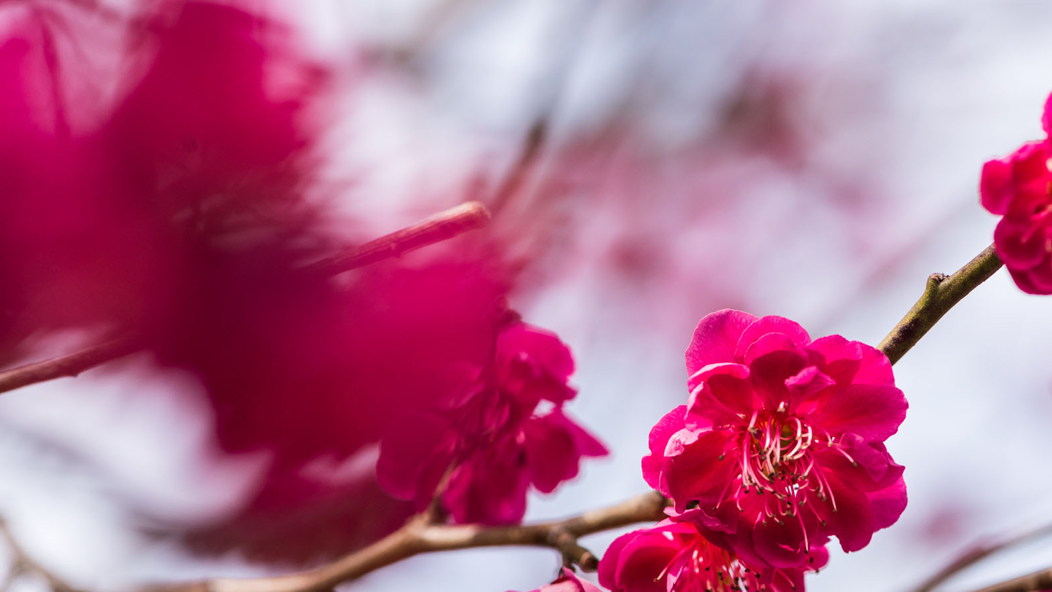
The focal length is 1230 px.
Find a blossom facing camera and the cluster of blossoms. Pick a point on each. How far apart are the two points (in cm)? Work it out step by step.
Blossom facing camera: at (779, 440), depth ≈ 11.8 cm
Cluster of blossoms: at (493, 434), depth ≈ 13.9 cm
Offset across the image ≈ 2.9 cm
Depth offset = 13.9 - 11.8 = 2.1 cm
Straight-line distance = sqrt(offset across the image^2 + depth offset^2) = sqrt(2.9^2 + 2.1^2) = 3.6 cm
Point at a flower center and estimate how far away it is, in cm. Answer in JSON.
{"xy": [715, 585], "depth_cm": 12.6}
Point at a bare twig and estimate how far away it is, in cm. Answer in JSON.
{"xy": [996, 549], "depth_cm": 17.2}
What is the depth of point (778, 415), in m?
0.12
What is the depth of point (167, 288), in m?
0.15
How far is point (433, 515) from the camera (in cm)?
14.3
